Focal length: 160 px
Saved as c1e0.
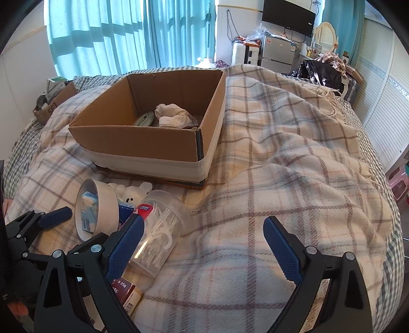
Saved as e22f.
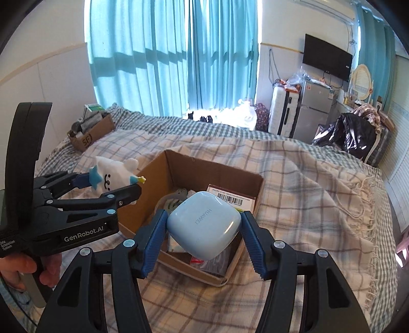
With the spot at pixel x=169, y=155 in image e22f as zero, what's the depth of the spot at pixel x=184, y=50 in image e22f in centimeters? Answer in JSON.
{"result_cm": 125.1}

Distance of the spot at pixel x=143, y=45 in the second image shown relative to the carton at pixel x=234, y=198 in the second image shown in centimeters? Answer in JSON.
{"result_cm": 142.2}

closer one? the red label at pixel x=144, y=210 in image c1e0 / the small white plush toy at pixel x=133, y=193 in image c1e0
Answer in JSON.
{"result": "red label"}

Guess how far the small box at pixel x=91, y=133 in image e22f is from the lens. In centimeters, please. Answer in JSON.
{"result_cm": 53.5}

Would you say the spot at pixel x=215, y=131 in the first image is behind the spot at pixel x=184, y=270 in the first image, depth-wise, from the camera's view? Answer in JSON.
{"result": true}

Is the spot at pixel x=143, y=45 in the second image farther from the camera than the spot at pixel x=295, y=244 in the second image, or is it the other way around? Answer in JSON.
{"result": "spot at pixel x=143, y=45 in the second image"}

